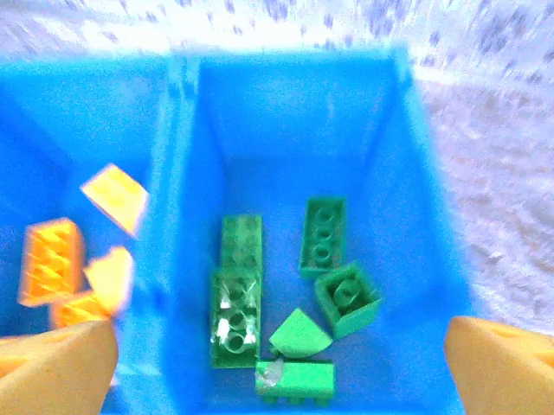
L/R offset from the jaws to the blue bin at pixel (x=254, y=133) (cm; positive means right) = -2.0
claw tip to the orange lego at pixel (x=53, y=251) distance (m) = 0.243
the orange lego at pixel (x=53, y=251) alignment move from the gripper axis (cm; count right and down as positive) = -17.6, 7.0
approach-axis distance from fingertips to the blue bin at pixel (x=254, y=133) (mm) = 224
